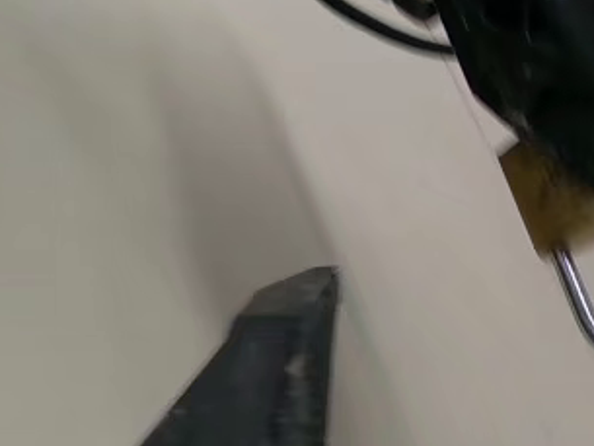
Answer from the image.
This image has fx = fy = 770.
Check whether the distance from the camera to pixel (252, 86) exceeds 22 cm.
yes
Give me the depth of pixel (304, 232).
The distance from the camera to pixel (304, 232) is 32.4 cm.
Checking: how far is pixel (365, 318) from my camera right now?
Pixel (365, 318) sits 31.0 cm from the camera.
How far away does pixel (172, 256) sit from the point where this was shot?
The depth at pixel (172, 256) is 27.9 cm.
Estimate depth: pixel (213, 148).
Pixel (213, 148) is at a depth of 32.7 cm.
Who's farther from the camera here, pixel (534, 234) or pixel (298, 400)?
When pixel (534, 234) and pixel (298, 400) are compared by camera distance, the farther is pixel (534, 234).
What's the spatial distance between pixel (213, 148) and pixel (365, 318)?
Going straight from pixel (213, 148) to pixel (365, 318) covers 9.5 cm.
